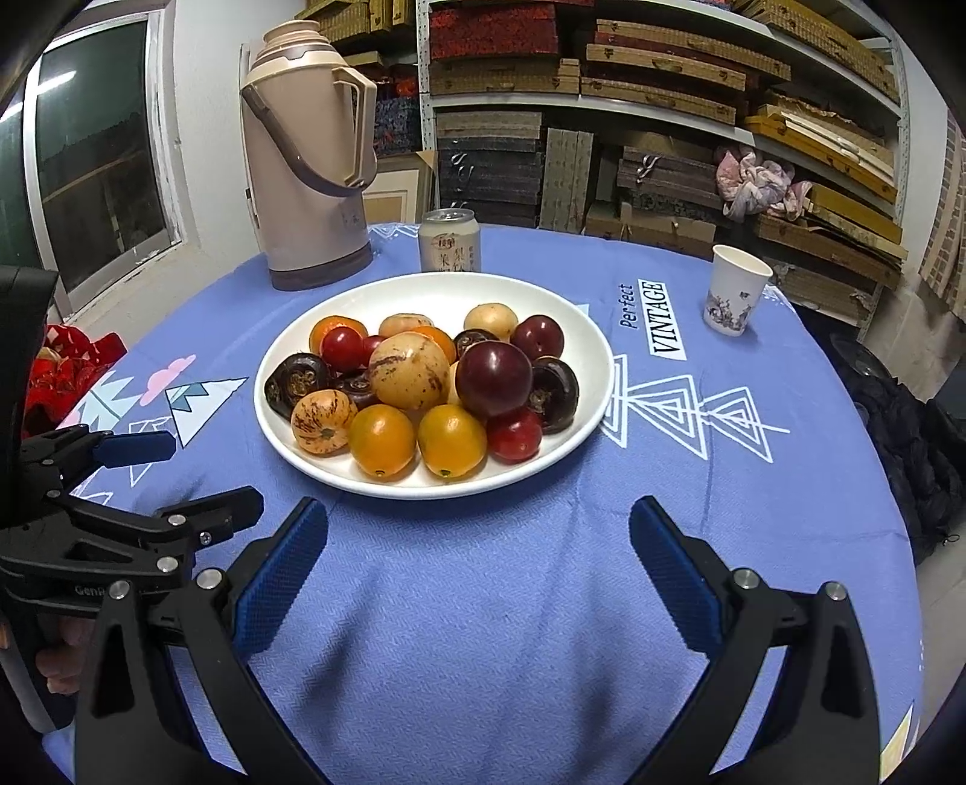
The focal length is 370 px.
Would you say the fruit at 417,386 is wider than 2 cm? yes
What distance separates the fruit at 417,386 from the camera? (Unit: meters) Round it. 0.19 m
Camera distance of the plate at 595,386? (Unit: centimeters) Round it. 24 cm
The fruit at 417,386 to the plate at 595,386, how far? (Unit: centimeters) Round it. 12 cm
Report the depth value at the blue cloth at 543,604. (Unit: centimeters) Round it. 16 cm
